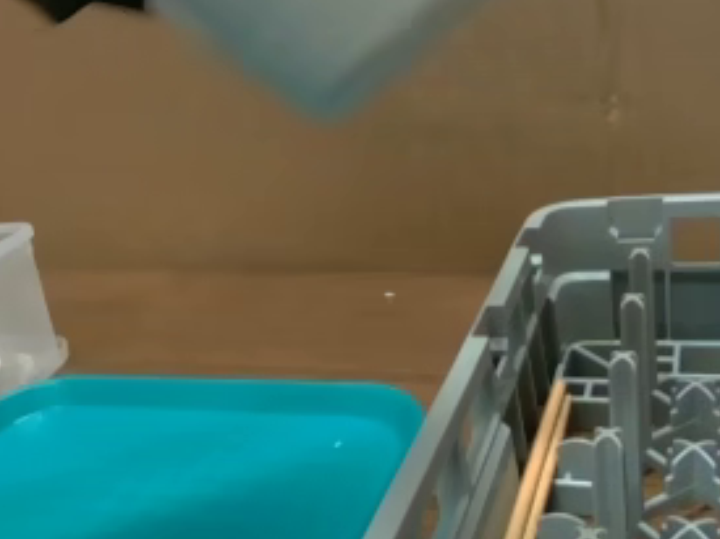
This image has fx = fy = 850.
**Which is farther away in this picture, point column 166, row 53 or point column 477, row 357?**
Point column 166, row 53 sits farther back.

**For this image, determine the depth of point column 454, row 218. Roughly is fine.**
It's roughly 656 mm from the lens.

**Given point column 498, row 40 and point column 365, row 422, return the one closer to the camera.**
The closer one is point column 365, row 422.

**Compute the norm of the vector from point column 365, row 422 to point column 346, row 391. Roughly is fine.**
My estimate is 22 mm.

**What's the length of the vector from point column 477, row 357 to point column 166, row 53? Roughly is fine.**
Approximately 473 mm.

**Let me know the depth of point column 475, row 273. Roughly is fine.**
It's about 667 mm away.

